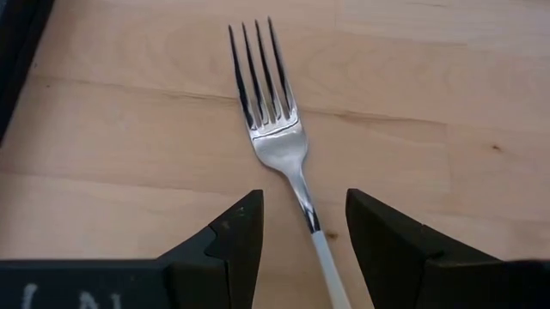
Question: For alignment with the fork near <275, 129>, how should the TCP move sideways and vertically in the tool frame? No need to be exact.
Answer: Left by 11 mm / up by 21 mm

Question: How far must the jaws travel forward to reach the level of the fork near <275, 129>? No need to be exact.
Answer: 38 mm

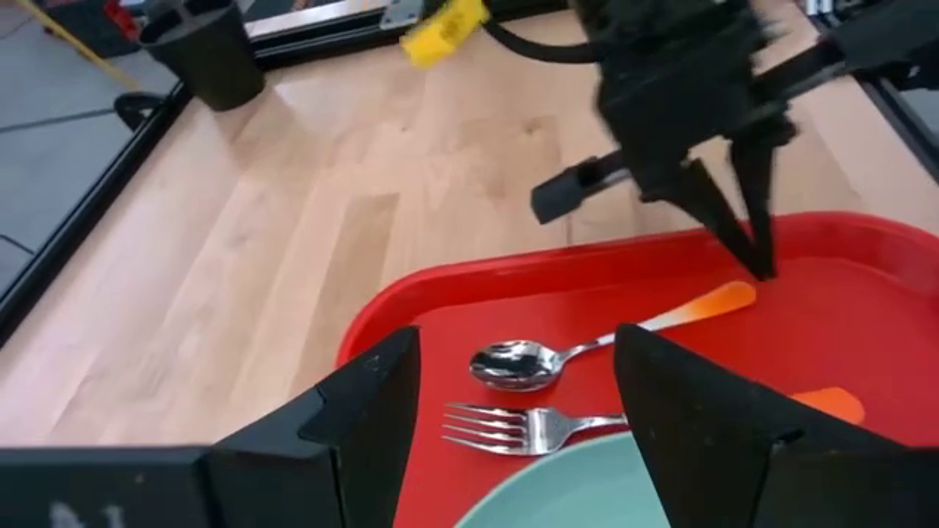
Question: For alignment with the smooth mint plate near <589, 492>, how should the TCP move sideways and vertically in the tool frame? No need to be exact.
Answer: Right by 43 mm / down by 116 mm

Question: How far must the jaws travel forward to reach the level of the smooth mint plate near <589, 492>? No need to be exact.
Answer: 74 mm

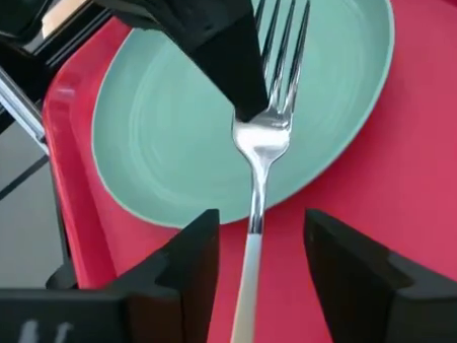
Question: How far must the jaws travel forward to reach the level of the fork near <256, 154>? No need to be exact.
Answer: 32 mm

